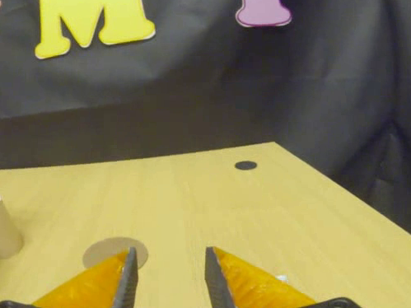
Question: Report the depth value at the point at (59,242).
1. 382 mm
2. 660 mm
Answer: 1.

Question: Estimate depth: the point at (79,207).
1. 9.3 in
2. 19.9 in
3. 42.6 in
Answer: 2.

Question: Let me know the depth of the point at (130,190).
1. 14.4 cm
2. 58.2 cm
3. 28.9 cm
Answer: 2.

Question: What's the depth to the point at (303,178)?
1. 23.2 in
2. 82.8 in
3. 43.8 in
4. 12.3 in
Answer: 1.

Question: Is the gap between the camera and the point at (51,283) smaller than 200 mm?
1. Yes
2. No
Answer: 2.

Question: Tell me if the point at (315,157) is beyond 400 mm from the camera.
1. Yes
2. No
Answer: 1.

